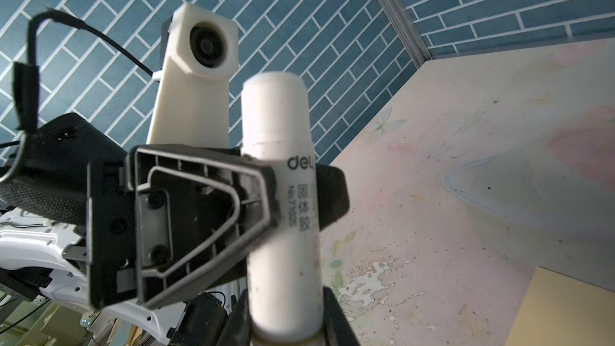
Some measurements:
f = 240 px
Prompt: Give the fingertip-relative position of the white glue stick, gripper frame.
Response: 0.1 centimetres right, then 3.1 centimetres up, then 1.3 centimetres back

